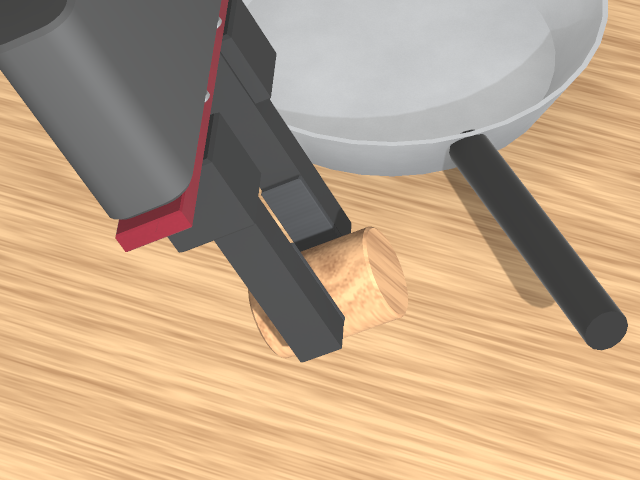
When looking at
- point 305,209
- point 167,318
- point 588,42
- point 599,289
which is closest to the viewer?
point 305,209

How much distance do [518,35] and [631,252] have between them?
17.6cm

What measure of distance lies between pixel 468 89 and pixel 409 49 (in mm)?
47

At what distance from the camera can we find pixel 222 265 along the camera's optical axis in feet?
3.948

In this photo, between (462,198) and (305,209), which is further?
(462,198)

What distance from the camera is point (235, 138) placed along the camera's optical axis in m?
0.612

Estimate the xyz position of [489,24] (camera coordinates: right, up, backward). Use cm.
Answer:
(9.7, 12.3, -132.7)

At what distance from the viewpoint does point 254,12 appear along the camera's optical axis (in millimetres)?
1339

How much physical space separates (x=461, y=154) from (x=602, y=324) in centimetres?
15.9

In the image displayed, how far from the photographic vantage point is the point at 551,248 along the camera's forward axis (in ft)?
3.663

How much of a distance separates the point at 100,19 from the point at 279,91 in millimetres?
736

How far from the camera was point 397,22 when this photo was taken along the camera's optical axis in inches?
52.36

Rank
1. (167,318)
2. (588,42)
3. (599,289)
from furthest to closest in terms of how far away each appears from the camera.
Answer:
(588,42) > (167,318) > (599,289)

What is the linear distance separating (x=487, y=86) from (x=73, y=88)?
29.75 inches

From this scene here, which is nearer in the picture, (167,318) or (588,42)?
(167,318)

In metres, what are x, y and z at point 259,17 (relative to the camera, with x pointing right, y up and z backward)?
(-0.035, 0.128, -1.336)

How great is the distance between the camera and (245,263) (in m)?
0.627

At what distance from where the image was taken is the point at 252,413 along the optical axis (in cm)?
113.3

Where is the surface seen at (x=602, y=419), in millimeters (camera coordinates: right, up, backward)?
(137, -87, -1125)

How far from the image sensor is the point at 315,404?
3.727ft

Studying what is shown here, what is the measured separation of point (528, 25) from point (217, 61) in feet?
2.363

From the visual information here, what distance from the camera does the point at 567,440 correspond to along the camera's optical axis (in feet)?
3.663
